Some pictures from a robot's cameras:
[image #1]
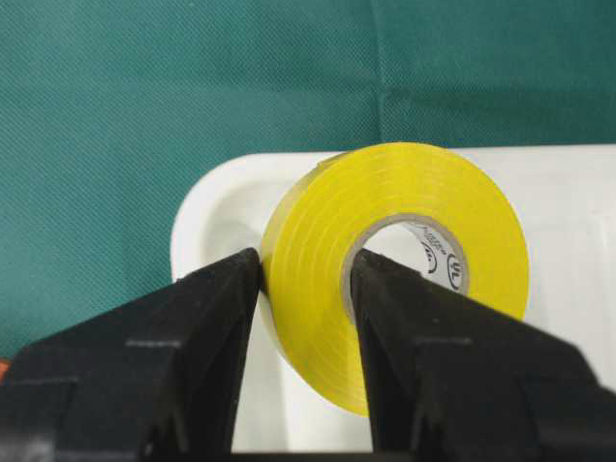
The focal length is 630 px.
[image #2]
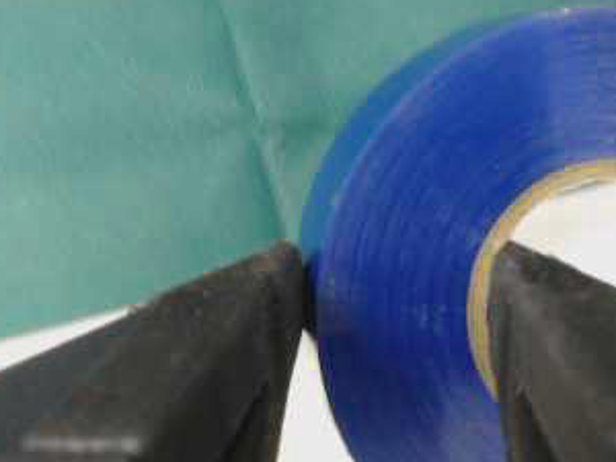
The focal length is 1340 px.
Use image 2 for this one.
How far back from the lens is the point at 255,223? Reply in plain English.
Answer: The depth is 252 mm.
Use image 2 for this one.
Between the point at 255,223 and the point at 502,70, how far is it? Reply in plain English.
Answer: Just about 121 mm.
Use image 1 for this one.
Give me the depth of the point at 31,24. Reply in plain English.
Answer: The point at 31,24 sits about 224 mm away.
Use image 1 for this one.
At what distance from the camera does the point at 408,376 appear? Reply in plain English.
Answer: Close to 94 mm.
